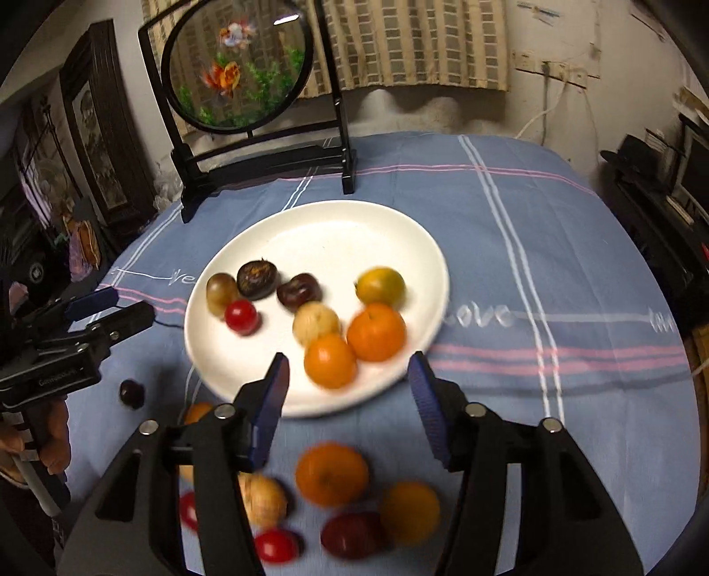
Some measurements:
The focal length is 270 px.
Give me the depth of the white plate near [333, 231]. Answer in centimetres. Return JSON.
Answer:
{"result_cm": 31.8}
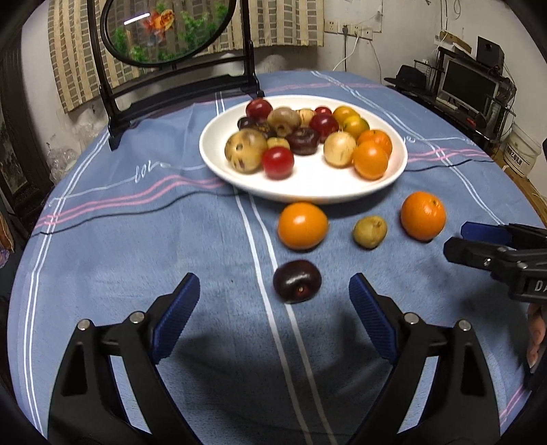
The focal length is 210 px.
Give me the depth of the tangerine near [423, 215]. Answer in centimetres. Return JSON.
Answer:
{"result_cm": 14.3}
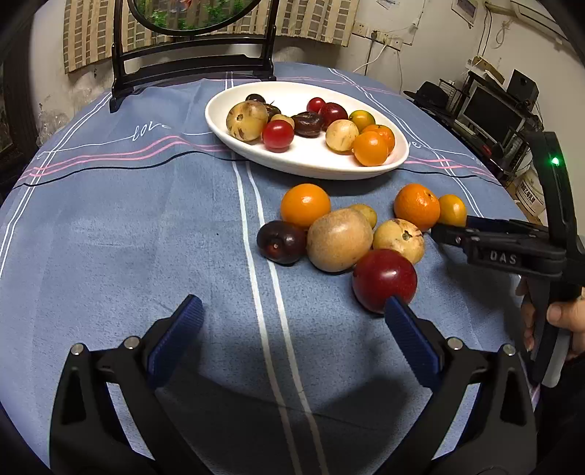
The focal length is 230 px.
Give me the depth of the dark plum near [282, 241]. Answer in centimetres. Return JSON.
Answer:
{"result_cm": 13.7}
